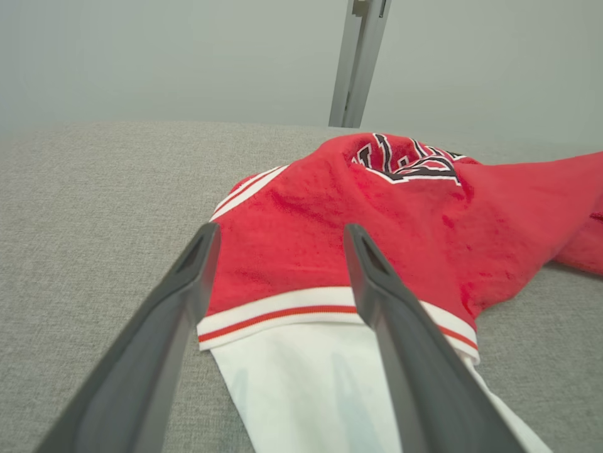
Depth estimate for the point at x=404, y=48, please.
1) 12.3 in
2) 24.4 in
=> 2) 24.4 in
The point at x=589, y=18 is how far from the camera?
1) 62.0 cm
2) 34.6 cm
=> 1) 62.0 cm
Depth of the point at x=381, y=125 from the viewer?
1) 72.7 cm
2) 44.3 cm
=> 1) 72.7 cm
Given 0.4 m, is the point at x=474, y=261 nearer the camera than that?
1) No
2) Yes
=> 2) Yes
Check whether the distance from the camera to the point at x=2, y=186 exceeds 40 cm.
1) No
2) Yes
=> 1) No
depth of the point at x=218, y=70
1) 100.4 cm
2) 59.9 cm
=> 2) 59.9 cm
